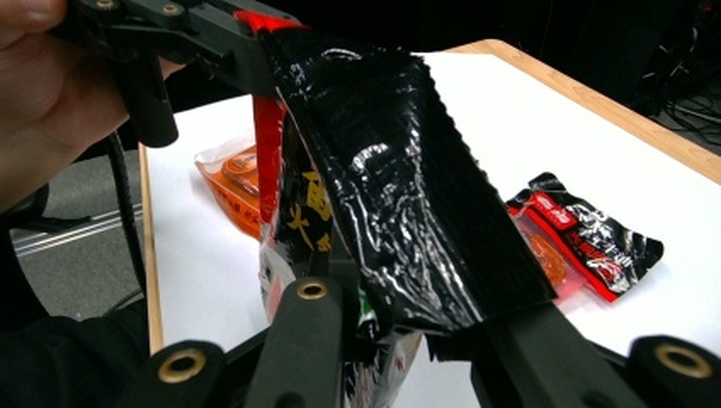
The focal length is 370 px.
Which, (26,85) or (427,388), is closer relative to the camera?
(26,85)

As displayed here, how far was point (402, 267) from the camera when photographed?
0.07 metres

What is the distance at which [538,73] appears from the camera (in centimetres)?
53.9

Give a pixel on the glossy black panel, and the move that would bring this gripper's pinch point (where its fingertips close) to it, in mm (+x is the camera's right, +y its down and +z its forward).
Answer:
(400, 196), offset (-1, -8, -38)

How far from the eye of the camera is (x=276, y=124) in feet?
0.43

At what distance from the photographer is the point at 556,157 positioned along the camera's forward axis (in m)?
0.39

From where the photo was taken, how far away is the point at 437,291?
6.6 cm

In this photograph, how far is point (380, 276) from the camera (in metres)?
0.07

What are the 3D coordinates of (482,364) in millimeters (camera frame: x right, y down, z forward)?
(23, 31, 70)

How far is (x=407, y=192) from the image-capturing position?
7.4 centimetres

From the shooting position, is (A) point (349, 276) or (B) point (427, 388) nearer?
(A) point (349, 276)

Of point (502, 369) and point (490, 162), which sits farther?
point (490, 162)

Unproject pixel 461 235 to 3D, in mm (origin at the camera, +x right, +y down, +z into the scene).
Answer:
(19, 6, 70)

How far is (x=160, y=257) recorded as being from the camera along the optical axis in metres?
0.33

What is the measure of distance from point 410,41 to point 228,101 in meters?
1.06

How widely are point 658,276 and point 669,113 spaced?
169.4 cm

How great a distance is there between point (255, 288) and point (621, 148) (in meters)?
0.40

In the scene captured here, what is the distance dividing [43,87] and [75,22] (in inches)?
2.57
